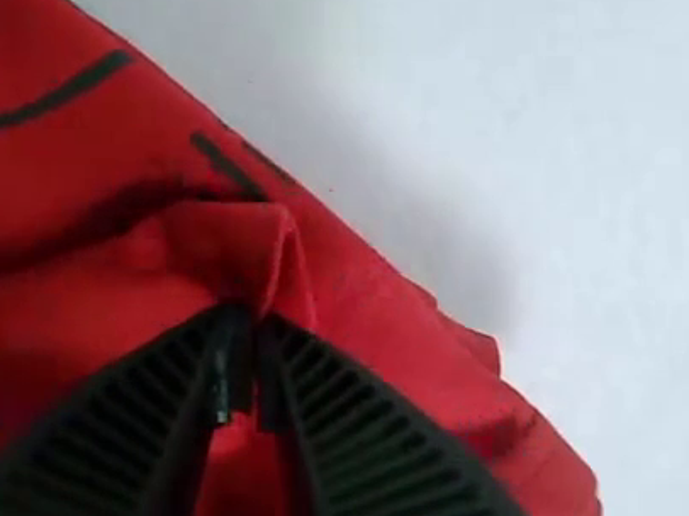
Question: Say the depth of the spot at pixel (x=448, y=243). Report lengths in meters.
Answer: Somewhere near 0.165 m.

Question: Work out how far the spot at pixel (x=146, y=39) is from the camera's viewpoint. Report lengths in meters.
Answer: I'd say 0.145 m.

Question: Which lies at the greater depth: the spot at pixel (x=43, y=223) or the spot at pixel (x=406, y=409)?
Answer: Farther: the spot at pixel (x=43, y=223)

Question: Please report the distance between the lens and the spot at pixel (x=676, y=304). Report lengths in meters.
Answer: About 0.177 m from the camera.

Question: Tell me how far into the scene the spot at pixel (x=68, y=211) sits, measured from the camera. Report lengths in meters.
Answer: Its depth is about 0.137 m.

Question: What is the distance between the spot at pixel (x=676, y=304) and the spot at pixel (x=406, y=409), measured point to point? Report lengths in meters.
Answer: Around 0.097 m, point to point.

